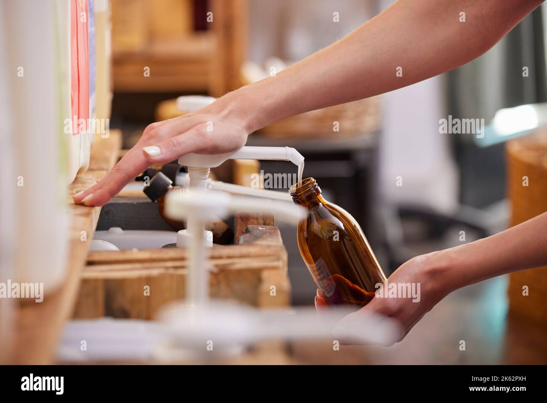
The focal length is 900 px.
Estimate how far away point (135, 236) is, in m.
1.306
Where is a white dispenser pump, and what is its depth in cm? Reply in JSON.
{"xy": [215, 161], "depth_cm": 115.5}
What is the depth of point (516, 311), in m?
2.394
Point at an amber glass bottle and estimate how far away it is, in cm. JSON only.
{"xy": [335, 249], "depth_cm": 117.0}
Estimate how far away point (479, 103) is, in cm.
354.2
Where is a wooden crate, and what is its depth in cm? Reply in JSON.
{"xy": [170, 273], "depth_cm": 102.5}
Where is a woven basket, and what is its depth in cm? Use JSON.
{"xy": [326, 119], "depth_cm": 263.4}
